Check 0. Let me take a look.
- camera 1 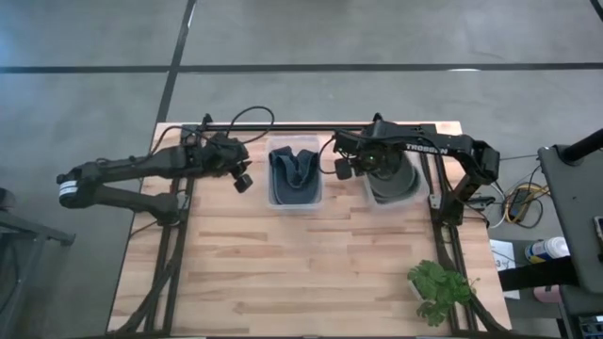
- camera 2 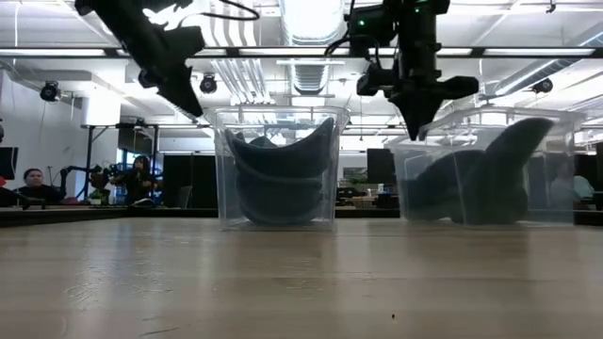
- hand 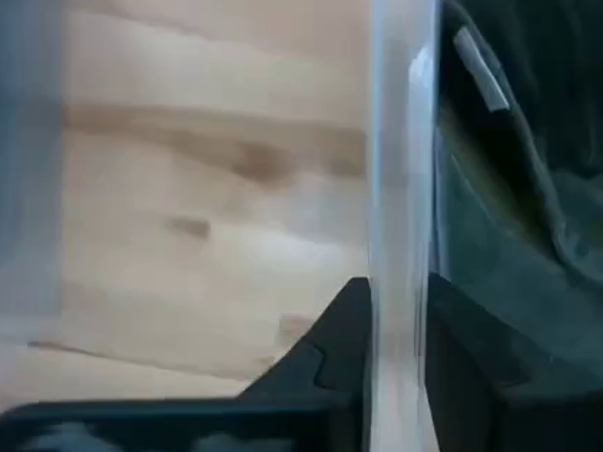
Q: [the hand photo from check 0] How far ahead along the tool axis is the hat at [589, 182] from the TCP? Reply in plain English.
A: 13.1 centimetres ahead.
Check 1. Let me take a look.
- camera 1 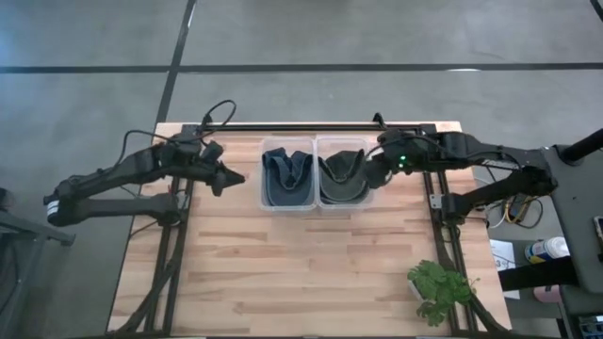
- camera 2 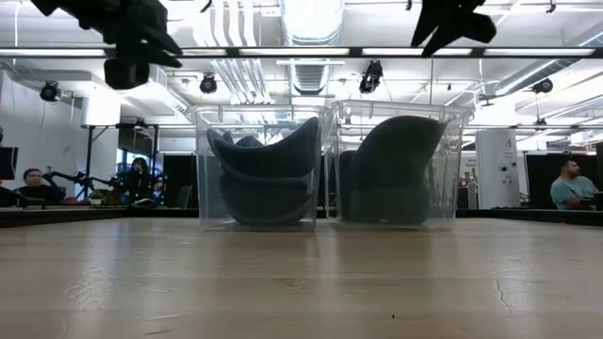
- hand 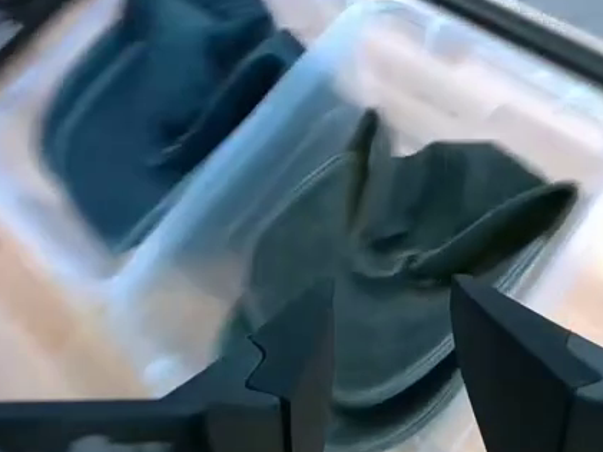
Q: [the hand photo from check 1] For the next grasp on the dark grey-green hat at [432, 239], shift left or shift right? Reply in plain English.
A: It's right for the dark grey-green hat at [432, 239].
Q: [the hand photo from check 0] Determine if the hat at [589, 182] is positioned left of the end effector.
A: no
